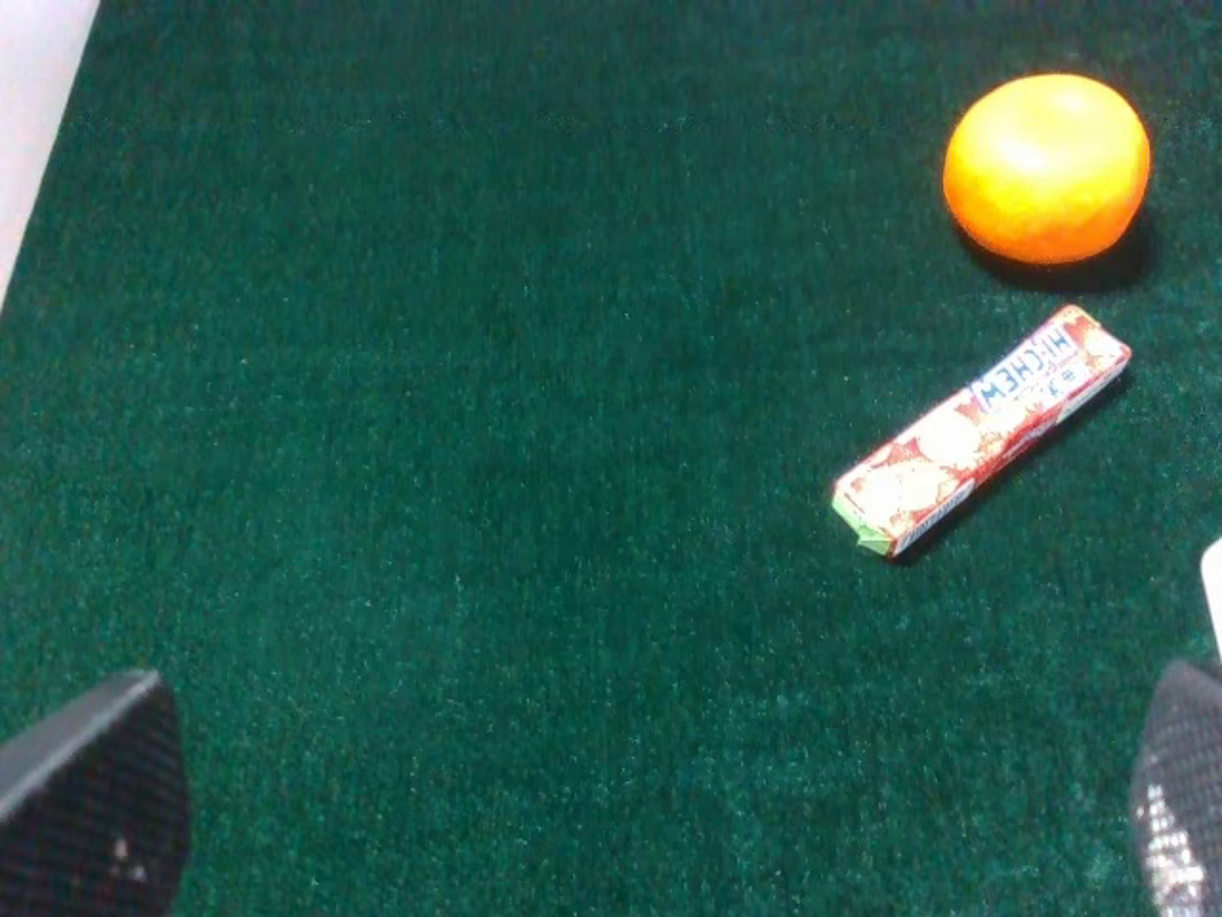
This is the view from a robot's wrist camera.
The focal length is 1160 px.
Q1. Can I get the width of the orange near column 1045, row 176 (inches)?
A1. Approximately 3 inches.

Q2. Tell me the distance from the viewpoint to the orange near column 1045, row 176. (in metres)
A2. Around 0.43 metres.

